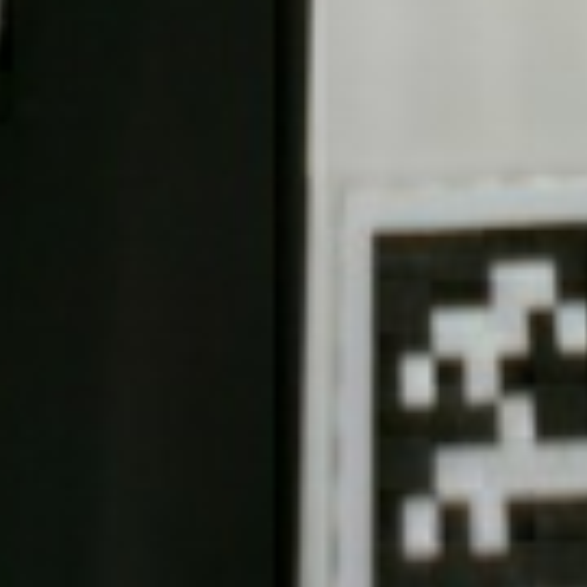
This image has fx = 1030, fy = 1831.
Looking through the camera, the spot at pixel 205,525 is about 17 centimetres away.
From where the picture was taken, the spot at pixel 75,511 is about 18 centimetres away.
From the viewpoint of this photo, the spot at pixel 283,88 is 19 centimetres away.
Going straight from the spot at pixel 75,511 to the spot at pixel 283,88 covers 6 centimetres.
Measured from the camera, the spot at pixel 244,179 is 19 centimetres away.
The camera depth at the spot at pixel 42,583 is 18 centimetres.
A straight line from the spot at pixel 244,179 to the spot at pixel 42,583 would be 5 centimetres long.
